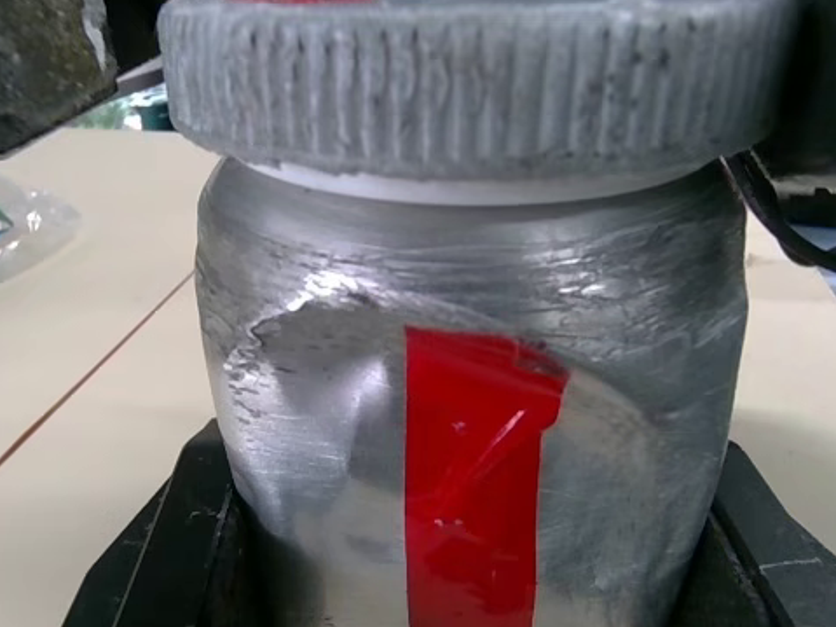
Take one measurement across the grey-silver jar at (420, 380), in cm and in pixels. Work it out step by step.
Physical size ≈ 4.7 cm
Endpoints: (212, 380), (733, 380)
Size in pixels = 733 - 212 = 521 px
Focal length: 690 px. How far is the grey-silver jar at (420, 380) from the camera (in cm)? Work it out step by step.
Distance from the camera = focal length * physical size / size in pixels = 690 * 4.7 / 521 = 6.2 cm
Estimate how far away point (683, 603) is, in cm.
7.1
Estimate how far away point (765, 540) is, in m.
0.064
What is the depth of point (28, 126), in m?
0.065
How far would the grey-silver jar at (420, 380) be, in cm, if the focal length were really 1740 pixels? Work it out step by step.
Distance from the camera = focal length * physical size / size in pixels = 1740 * 4.7 / 521 = 15.7 cm
